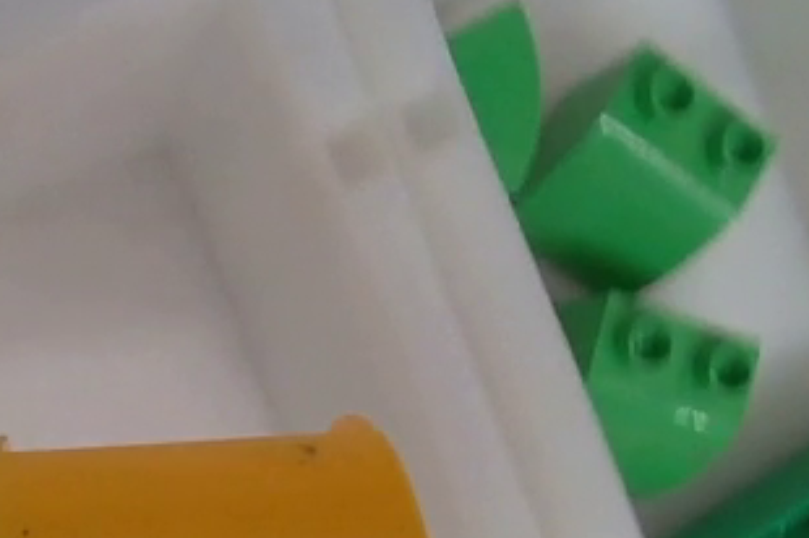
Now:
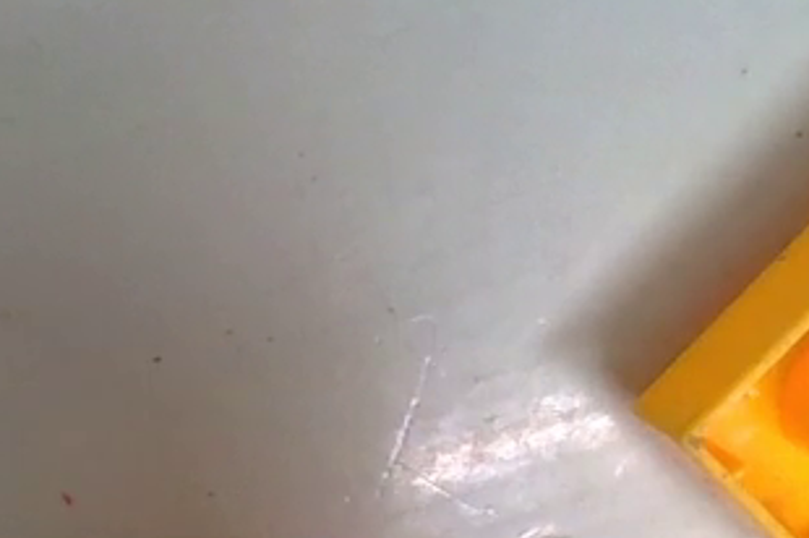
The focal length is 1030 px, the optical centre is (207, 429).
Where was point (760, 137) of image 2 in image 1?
out of view
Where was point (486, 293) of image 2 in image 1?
out of view
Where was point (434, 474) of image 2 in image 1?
out of view
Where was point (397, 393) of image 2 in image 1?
out of view
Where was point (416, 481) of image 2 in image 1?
out of view
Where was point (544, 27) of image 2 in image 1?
out of view
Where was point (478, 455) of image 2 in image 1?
out of view
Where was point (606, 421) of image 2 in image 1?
out of view
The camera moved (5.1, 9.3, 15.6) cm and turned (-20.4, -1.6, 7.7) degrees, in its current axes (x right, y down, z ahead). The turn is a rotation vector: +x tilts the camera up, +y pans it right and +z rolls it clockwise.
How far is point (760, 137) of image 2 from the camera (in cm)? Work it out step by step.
Match in image 1: out of view, so can't triangulate
Depth by eye ≈ 9.9 cm
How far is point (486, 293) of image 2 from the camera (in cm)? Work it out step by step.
Match in image 1: out of view, so can't triangulate
Depth by eye ≈ 10.0 cm
